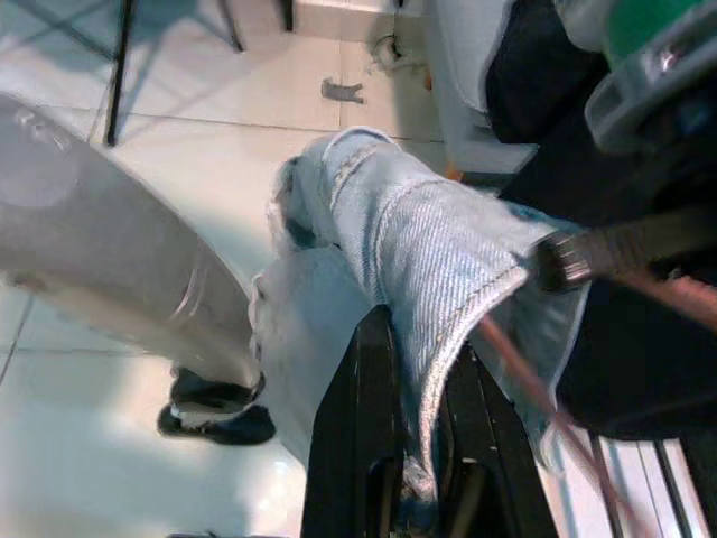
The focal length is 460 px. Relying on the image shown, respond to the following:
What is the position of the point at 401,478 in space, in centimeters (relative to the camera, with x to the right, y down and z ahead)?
(0.6, 3.1, 6.5)

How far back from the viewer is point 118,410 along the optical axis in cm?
72.2

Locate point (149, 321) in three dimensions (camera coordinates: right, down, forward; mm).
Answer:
(-138, 38, 296)

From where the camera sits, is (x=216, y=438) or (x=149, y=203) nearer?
(x=149, y=203)

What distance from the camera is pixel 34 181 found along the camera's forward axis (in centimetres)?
21.2

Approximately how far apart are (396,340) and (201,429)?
0.715 meters

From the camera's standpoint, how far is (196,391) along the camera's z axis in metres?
0.430

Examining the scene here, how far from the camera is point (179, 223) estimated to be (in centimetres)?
30.6

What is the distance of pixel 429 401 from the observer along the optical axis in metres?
0.072

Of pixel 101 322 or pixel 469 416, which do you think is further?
pixel 101 322

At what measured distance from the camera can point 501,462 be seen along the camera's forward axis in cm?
6.5

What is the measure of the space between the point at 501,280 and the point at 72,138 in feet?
0.799

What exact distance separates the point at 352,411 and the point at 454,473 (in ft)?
0.057

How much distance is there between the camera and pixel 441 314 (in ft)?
0.249

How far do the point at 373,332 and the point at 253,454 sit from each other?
712mm

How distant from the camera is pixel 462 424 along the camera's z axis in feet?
0.226

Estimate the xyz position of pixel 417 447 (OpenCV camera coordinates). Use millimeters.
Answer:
(9, 29, 71)

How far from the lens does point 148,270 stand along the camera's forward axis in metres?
0.274

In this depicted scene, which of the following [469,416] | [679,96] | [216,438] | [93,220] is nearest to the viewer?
[469,416]

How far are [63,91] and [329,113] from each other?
574 mm

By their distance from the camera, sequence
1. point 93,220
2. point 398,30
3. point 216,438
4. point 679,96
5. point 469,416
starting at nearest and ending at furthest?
point 469,416, point 679,96, point 93,220, point 216,438, point 398,30

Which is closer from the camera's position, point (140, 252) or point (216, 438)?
point (140, 252)
